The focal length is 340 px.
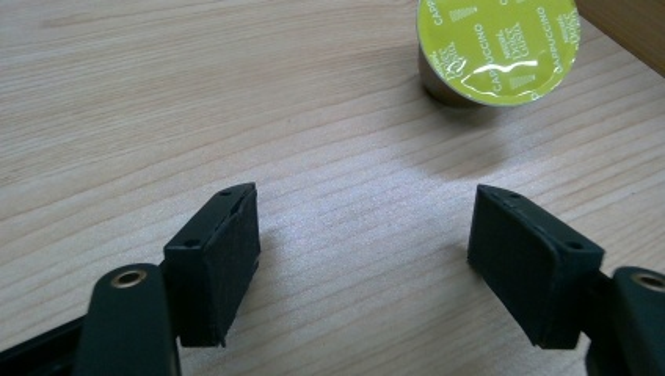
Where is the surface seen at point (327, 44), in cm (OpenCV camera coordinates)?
(-0.3, -6.6, 15.7)

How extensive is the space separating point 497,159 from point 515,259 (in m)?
0.065

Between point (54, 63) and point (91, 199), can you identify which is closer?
point (91, 199)

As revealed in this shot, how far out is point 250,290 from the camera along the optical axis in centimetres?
10.2

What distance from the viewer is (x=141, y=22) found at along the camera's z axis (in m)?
0.165

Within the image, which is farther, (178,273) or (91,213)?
(91,213)

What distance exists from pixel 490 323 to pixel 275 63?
0.129m

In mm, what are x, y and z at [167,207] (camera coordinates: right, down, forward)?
(-56, 7, 115)

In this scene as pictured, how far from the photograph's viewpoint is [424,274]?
105 millimetres

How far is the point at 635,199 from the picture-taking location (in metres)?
0.117

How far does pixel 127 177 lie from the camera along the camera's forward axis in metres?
0.121

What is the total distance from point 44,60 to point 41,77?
0.011 meters

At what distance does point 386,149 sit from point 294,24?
0.084 meters

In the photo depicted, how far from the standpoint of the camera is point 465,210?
116 mm

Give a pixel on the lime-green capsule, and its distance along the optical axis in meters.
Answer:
(496, 47), 0.108 meters

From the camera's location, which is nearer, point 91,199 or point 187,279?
point 187,279

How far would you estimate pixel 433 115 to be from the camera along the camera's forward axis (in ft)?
0.447

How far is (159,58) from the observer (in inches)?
5.98
